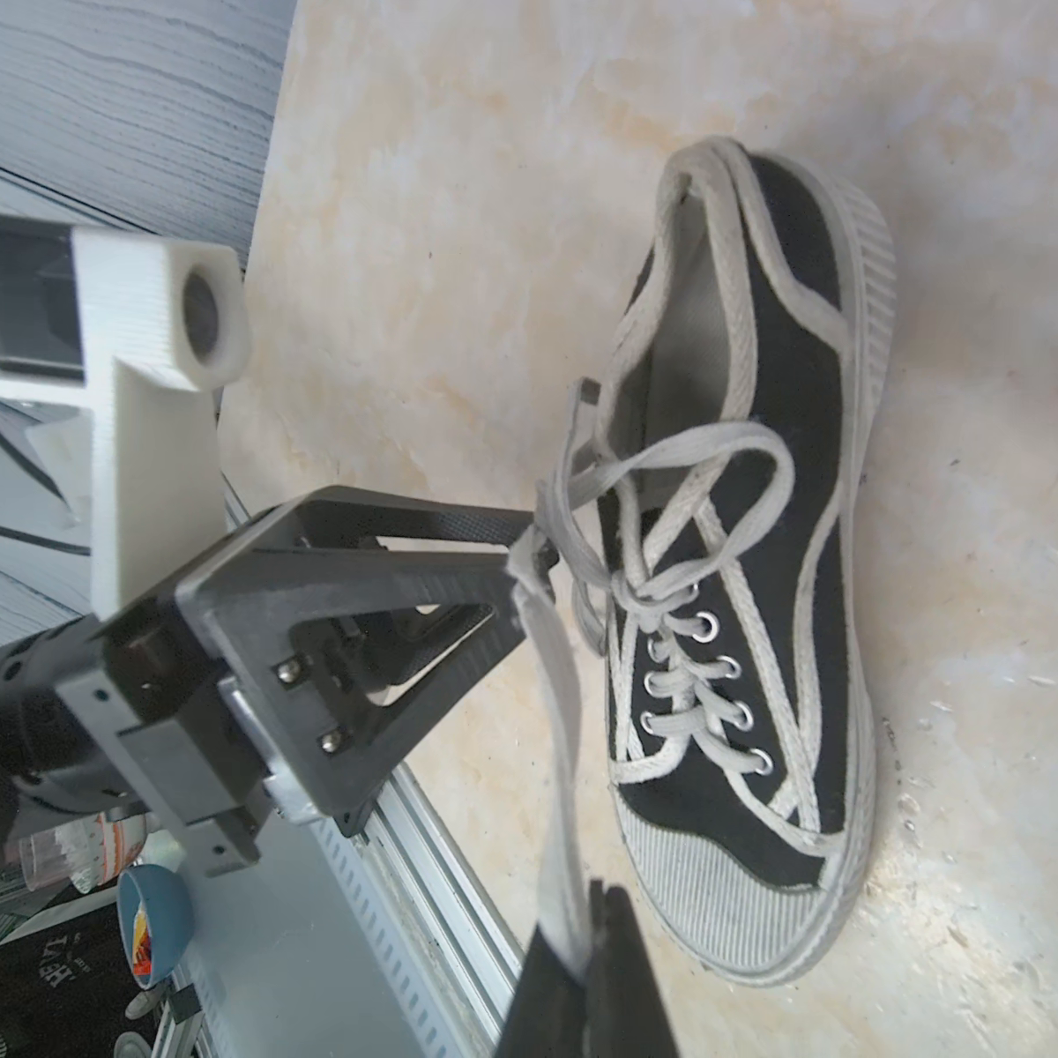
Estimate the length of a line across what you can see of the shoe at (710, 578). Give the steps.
Physical size ≈ 22.8 cm
Opposite edges: (698, 958), (725, 140)
Apparent size = √((725 − 698)² + (958 − 140)²) = 818 px
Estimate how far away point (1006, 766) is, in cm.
17.6
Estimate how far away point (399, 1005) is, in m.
0.386
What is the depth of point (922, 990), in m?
0.195
